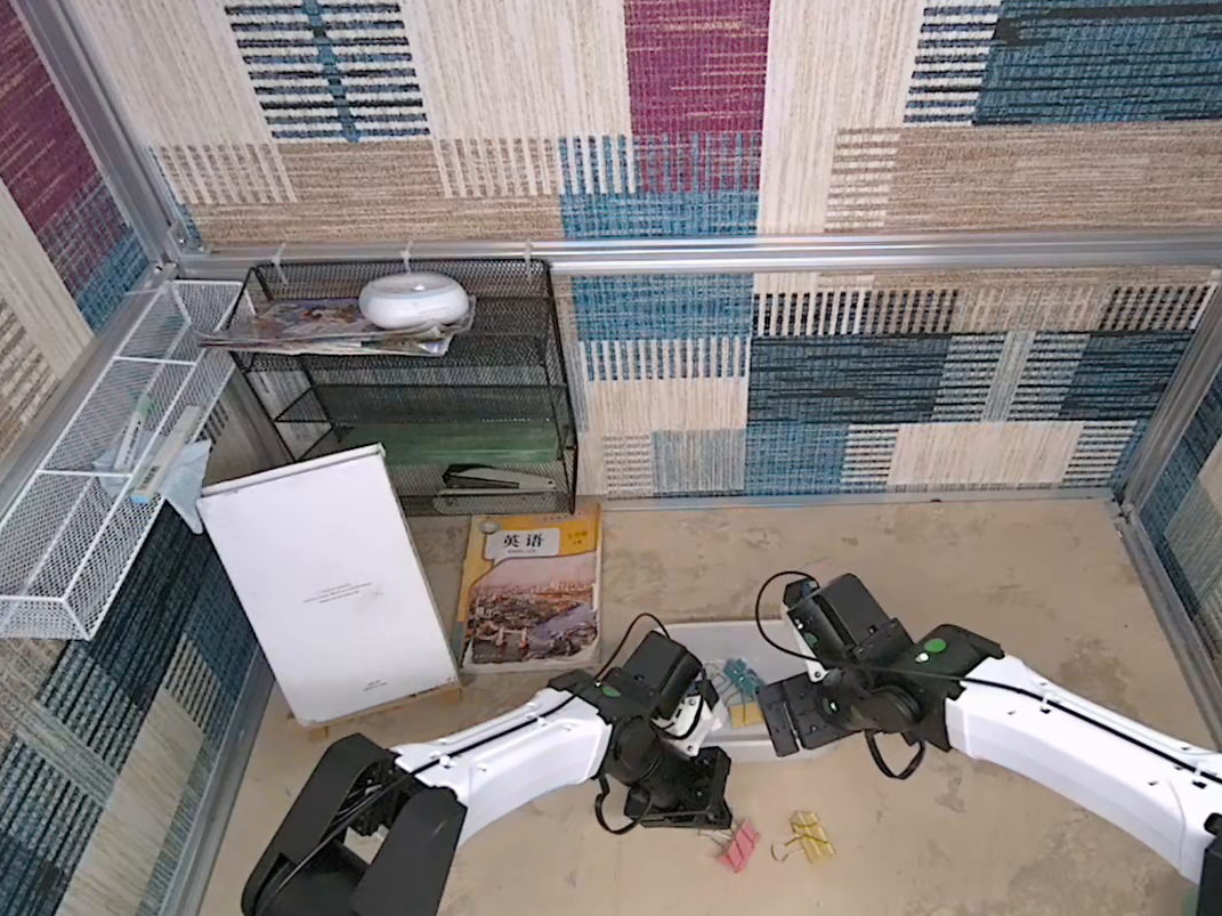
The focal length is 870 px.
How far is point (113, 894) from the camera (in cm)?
84.9
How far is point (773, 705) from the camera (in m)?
0.79
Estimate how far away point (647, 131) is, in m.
0.87
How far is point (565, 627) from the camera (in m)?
1.08
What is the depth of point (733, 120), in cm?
86.4
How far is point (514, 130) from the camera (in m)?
0.86
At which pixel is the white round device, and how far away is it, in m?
(415, 301), 0.877 m
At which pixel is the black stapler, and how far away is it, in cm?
(466, 473), 112.4 cm
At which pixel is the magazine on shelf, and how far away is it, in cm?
(339, 326), 91.7 cm
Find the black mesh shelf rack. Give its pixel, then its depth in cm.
(479, 427), 111.5 cm
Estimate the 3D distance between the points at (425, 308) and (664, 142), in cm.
29.7
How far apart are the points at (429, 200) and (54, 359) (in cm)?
38.8
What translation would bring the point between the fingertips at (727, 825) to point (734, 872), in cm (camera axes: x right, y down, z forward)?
0.7, 4.9, 0.5
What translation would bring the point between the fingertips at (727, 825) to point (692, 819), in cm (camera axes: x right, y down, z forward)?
-3.6, -2.6, -7.3
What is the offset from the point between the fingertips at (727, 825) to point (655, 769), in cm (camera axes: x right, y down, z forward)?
-6.9, -8.0, -10.9
